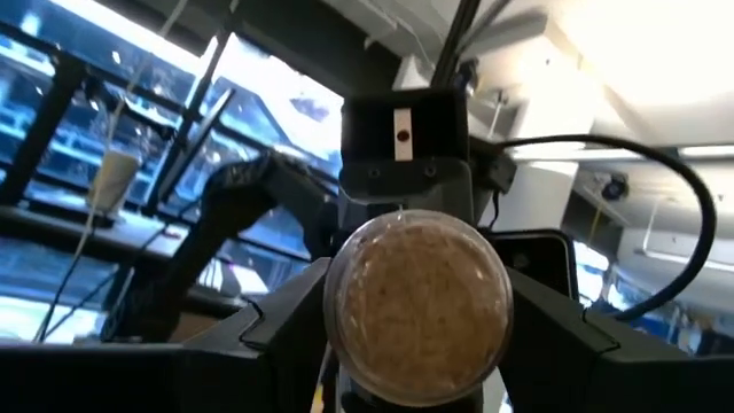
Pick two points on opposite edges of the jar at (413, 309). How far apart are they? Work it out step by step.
Actual size ≈ 4.1 cm
Endpoints: (324, 320), (512, 297)
Apparent size = √((512 - 324)² + (320 - 297)²) = 189 px
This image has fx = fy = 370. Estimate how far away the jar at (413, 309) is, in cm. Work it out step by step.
Distance = focal length · actual size / apparent size = 370 · 4.1 / 189 = 8.0 cm
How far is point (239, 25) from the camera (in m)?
2.89
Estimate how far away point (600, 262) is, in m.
4.88
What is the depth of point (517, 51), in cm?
284.1
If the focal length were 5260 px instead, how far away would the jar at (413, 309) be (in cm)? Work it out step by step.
Distance = focal length · actual size / apparent size = 5260 · 4.1 / 189 = 114.1 cm
